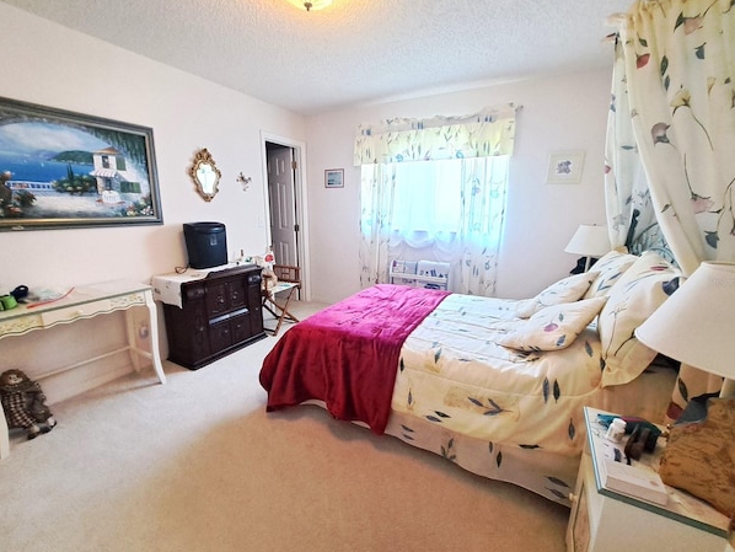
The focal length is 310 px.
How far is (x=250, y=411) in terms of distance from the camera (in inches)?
83.7

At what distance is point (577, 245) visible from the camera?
8.57ft

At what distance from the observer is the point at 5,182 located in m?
1.91

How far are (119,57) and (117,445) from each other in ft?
9.03

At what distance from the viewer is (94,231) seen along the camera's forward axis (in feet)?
7.63

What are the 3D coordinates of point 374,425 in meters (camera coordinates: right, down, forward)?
(0.04, 0.85, 1.76)

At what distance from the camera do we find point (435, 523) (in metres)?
1.38

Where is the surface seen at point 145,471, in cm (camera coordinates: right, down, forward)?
(-118, 104, 161)

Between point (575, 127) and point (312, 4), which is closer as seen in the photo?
point (312, 4)

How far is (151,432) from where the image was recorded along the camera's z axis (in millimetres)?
1909

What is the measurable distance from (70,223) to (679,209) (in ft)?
11.3

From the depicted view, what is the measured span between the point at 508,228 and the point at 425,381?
234 cm

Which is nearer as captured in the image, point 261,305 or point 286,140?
point 261,305

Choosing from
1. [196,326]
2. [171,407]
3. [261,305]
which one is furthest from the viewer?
[261,305]

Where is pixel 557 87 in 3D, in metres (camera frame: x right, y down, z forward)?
(1.75, -1.73, 2.97)

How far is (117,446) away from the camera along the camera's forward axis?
5.85 ft

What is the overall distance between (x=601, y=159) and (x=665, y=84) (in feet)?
6.05

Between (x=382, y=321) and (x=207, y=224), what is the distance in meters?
1.99

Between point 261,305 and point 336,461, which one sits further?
point 261,305

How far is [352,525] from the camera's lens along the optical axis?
1363 mm

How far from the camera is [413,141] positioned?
3.55 metres

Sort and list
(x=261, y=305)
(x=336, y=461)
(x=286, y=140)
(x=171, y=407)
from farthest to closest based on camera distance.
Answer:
(x=286, y=140), (x=261, y=305), (x=171, y=407), (x=336, y=461)

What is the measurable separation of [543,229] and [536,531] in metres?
2.65
